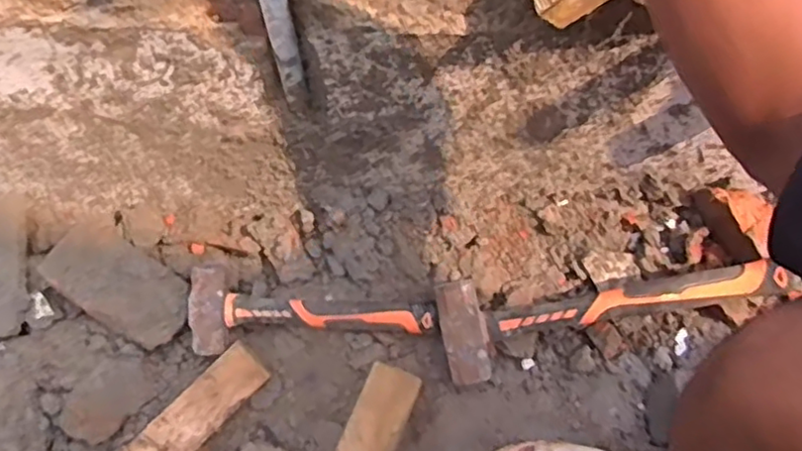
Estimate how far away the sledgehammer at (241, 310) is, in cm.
74.0
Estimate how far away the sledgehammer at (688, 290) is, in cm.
69.1
